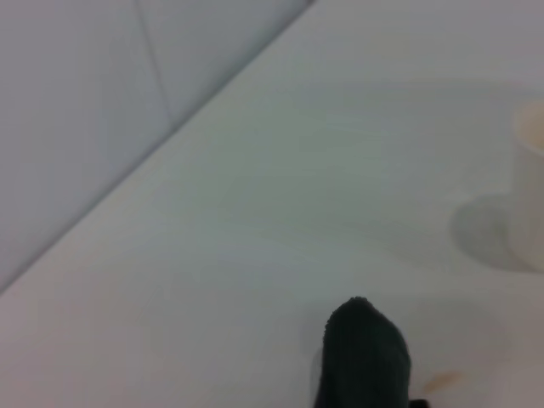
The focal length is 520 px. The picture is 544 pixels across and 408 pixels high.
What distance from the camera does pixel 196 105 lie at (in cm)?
53.3

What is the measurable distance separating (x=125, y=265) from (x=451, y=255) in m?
0.206

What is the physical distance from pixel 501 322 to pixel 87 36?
0.341m

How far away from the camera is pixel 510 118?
0.418 m

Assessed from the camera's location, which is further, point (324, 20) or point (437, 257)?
point (324, 20)

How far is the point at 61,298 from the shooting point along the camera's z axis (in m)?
0.327

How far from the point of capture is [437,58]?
0.527 meters

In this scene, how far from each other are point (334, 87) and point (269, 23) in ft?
0.654

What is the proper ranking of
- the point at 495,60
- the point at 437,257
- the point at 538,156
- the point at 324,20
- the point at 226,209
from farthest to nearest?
the point at 324,20 → the point at 495,60 → the point at 226,209 → the point at 437,257 → the point at 538,156

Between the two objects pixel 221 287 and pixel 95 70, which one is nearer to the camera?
pixel 221 287

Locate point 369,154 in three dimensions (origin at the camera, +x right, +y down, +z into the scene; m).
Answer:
(0.081, -0.041, 0.407)

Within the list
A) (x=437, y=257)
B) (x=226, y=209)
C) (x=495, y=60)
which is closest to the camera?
(x=437, y=257)

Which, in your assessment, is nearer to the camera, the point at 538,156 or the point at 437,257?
the point at 538,156

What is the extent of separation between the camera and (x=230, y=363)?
10.65 inches

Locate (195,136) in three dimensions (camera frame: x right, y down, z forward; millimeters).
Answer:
(-64, -63, 468)

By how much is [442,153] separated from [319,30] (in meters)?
0.308

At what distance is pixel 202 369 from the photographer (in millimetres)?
271

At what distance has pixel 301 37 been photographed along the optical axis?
62.4cm

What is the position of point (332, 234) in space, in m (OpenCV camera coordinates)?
(0.044, 0.018, 0.339)

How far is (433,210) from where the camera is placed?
1.127 feet

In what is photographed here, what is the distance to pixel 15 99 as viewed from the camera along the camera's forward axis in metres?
0.350

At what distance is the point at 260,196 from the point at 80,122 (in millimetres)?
151

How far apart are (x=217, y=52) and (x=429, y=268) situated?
0.355 meters
